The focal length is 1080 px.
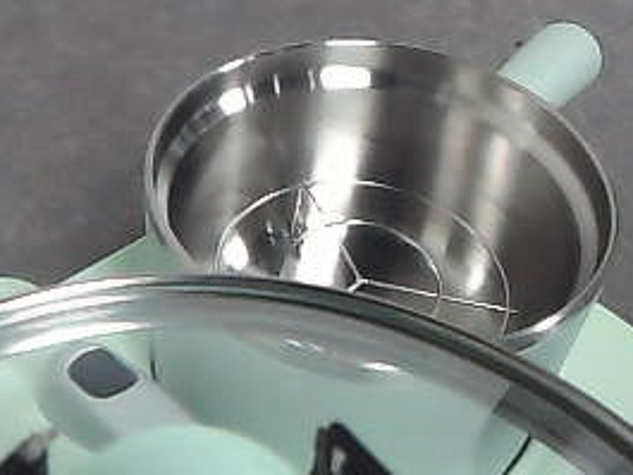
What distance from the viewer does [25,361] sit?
0.361 m

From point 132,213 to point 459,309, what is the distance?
200 millimetres

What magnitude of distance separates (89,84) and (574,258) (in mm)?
335

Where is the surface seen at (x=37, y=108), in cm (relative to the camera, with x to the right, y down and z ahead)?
(-15.7, -7.3, 59.5)

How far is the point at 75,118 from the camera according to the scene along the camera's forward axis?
592 millimetres

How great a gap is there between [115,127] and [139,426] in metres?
0.311

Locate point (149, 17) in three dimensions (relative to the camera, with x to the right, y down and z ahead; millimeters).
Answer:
(-104, -137, 665)

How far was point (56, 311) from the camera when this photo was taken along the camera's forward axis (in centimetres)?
16.7

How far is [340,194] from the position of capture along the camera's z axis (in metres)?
0.436

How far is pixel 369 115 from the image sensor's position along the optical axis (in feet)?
1.404

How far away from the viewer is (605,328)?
448mm

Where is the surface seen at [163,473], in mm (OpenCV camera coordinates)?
(-14, 22, 100)

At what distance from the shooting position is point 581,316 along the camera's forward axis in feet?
1.142

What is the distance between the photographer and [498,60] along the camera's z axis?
0.669m

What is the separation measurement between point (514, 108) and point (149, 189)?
141mm

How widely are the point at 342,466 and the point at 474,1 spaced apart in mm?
633

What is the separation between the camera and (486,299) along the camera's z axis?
41.5cm
